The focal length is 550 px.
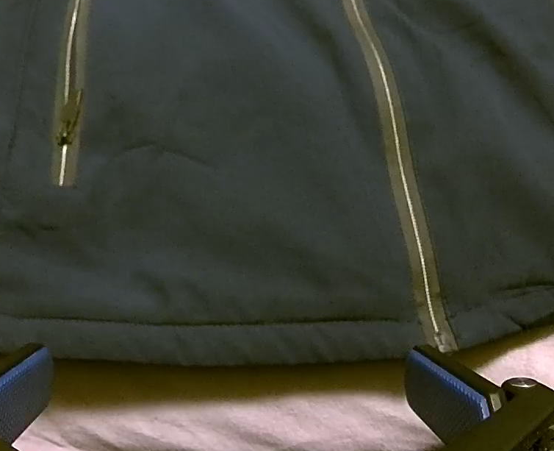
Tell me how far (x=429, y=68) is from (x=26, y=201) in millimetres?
230

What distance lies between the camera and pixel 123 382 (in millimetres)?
240

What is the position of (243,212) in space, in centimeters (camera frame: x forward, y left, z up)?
(25.5, 1.5, 0.6)

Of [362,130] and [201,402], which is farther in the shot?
[362,130]

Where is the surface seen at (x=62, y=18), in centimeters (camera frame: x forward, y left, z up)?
(28.9, 12.4, 12.1)

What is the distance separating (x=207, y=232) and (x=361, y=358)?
90 mm

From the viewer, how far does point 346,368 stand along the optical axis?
0.832 feet

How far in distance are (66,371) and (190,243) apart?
0.085 m

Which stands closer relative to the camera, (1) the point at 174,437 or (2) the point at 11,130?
(1) the point at 174,437

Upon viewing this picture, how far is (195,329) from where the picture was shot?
0.235 metres

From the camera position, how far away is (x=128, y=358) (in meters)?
0.227

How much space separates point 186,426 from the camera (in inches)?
9.34

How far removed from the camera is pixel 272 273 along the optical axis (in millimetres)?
248

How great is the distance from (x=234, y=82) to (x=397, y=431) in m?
0.194

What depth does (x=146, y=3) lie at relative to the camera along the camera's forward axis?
301 millimetres

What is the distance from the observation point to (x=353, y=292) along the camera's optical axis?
246 mm

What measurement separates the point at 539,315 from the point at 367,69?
0.525 ft

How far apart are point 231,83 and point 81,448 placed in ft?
0.652

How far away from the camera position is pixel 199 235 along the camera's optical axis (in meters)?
0.253

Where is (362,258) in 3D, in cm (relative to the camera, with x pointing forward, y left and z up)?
(25.1, -3.9, -1.5)
